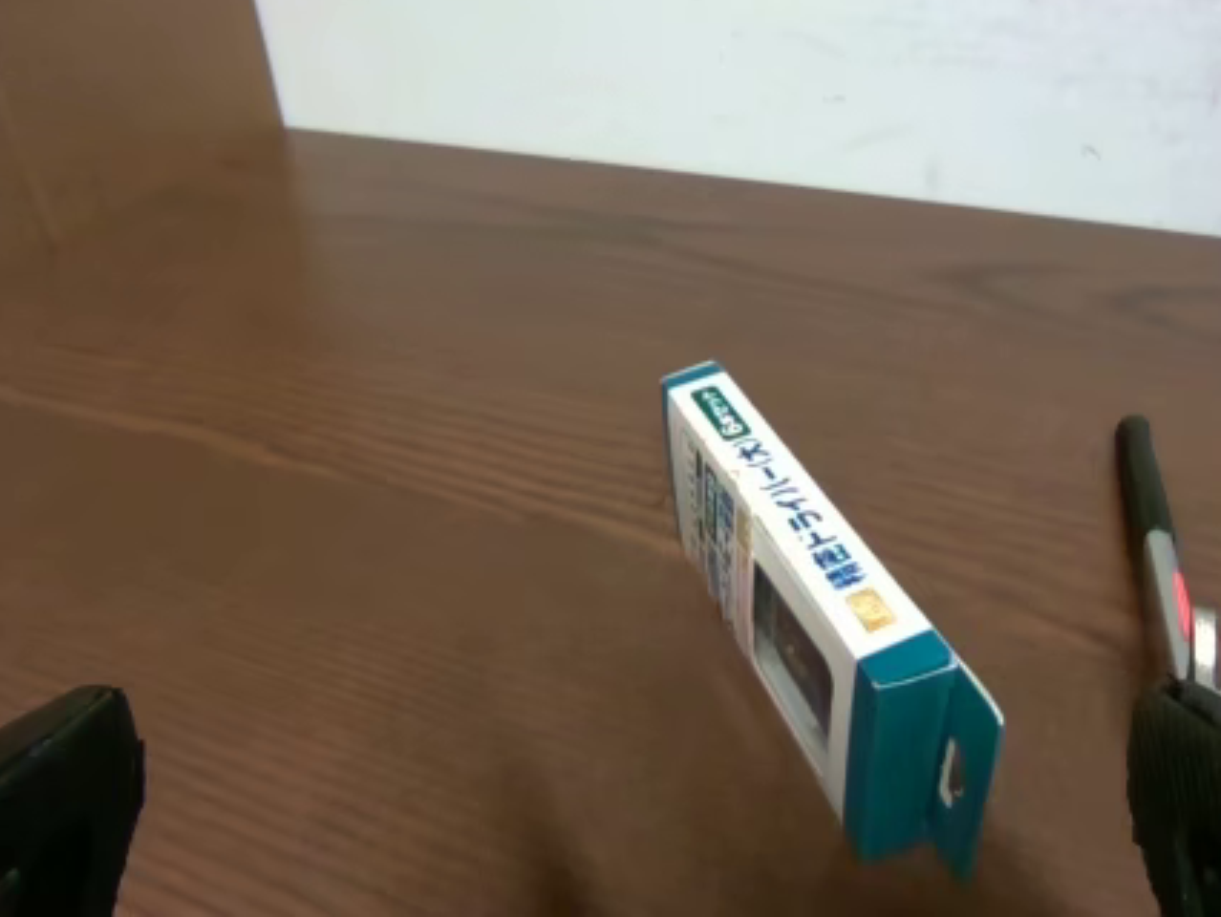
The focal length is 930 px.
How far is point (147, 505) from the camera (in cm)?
36.9
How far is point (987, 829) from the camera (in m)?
0.26
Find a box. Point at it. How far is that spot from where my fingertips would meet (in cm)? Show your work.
Where the fingertips would meet: pixel (658, 732), depth ≈ 9.5 cm
Box: pixel (887, 706), depth ≈ 20.8 cm
Ahead = object depth - fingertip depth = 20.8 - 9.5 = 11.3 cm
Right of the fingertips ≈ 5.0 cm
Down from the fingertips ≈ 3.4 cm
Total distance = √(ahead² + right² + down²) = √(11.3² + 5.0² + 3.4²) = 12.8 cm
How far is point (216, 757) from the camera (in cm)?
27.7
